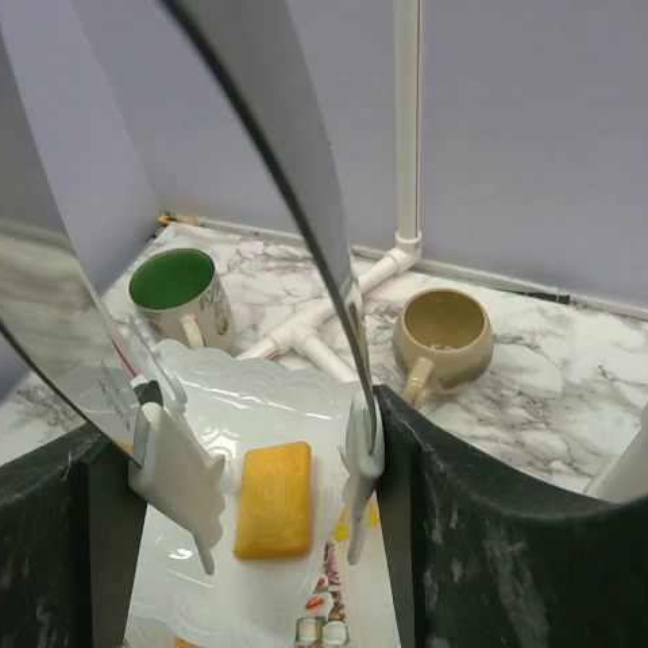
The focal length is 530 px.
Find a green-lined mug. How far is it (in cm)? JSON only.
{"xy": [174, 289], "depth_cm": 66.0}
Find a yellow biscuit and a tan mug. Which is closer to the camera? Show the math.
Yellow biscuit: at (274, 523), depth ≈ 24.4 cm
Tan mug: at (442, 338), depth ≈ 57.8 cm
Comparison: 24.4 < 57.8
Closer: yellow biscuit
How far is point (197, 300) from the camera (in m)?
0.583
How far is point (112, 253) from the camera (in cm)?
83.5
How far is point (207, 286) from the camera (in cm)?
58.8
